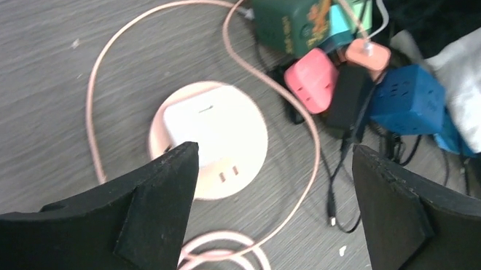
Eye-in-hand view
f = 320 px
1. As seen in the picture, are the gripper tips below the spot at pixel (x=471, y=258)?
No.
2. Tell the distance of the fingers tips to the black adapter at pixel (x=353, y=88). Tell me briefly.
It measures 19.2cm.
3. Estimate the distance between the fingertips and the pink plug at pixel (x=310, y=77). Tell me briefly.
roughly 17.9cm
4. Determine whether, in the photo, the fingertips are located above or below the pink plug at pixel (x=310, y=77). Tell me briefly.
The fingertips appear below the pink plug at pixel (x=310, y=77) in the photo.
